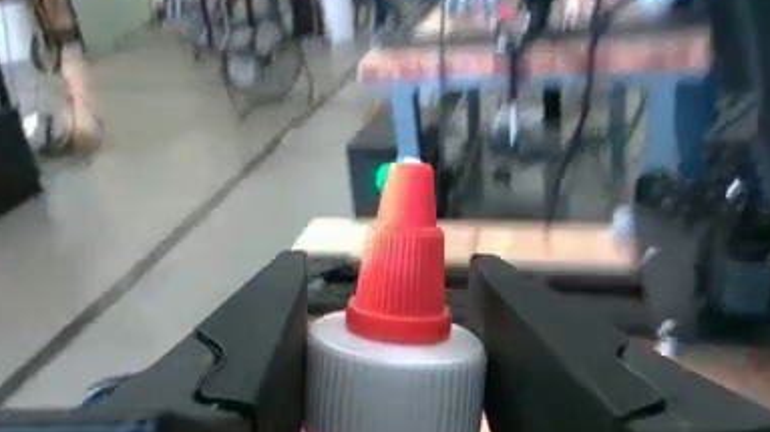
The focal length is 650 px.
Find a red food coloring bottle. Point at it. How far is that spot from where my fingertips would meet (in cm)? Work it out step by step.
Where the fingertips would meet: at (404, 290), depth ≈ 11.0 cm
Red food coloring bottle: at (393, 392), depth ≈ 8.3 cm
Ahead = object depth - fingertip depth = 8.3 - 11.0 = -2.7 cm
Right of the fingertips ≈ -0.4 cm
Down from the fingertips ≈ 0.8 cm
Total distance = √(ahead² + right² + down²) = √((-2.7)² + (-0.4)² + 0.8²) = 2.8 cm
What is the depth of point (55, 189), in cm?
356.9
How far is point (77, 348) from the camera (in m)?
2.132
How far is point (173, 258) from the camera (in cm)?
267.3
